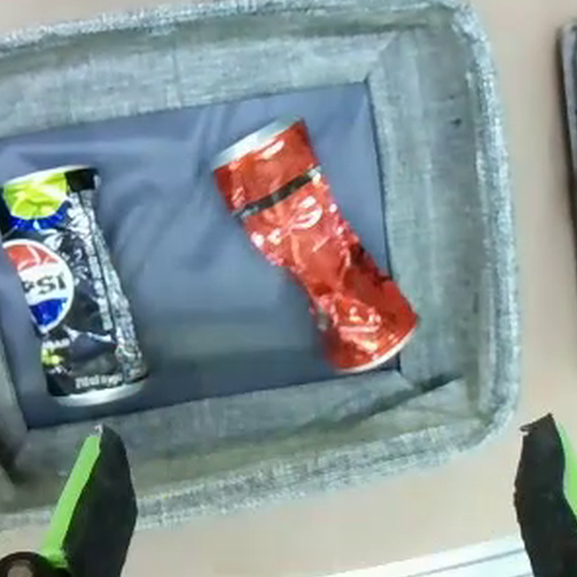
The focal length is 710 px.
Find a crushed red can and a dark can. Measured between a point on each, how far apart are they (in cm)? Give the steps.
Crushed red can: at (269, 177), depth ≈ 32.1 cm
Dark can: at (45, 210), depth ≈ 30.4 cm
Offset in the image plane ≈ 10.1 cm
Depth offset = 32.1 - 30.4 = 1.7 cm
Distance = sqrt(offset in the image plane^2 + depth offset^2) = sqrt(10.1^2 + 1.7^2) = 10.2 cm
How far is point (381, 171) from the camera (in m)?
0.370
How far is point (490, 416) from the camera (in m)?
0.333
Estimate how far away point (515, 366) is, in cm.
32.1
